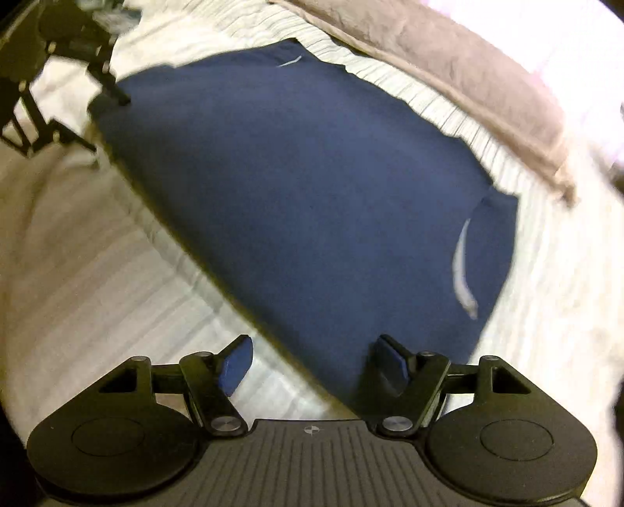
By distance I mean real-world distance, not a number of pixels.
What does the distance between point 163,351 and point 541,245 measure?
414 millimetres

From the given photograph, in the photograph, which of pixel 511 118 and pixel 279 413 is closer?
pixel 279 413

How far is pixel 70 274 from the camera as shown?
15.9 cm

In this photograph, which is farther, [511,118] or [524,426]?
[511,118]

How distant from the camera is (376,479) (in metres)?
0.042

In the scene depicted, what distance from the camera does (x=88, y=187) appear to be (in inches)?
7.41

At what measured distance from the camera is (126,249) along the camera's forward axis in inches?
6.95

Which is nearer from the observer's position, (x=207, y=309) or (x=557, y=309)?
(x=207, y=309)

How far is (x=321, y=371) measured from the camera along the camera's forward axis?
173 millimetres

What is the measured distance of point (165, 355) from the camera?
15.7 centimetres

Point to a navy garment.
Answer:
[296,187]

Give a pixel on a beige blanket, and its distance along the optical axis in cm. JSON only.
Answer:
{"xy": [447, 66], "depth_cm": 33.0}

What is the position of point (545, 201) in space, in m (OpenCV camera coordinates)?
(0.349, -0.103, 0.315)

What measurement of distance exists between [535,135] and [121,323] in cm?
54.3

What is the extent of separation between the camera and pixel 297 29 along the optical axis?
0.345 m

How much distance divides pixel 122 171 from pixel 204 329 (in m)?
0.154

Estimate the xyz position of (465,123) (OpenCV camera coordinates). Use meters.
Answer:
(0.223, -0.211, 0.334)

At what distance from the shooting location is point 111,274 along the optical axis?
16.8 cm

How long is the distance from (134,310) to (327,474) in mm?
167

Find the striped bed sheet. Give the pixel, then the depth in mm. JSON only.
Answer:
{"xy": [97, 273], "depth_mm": 165}
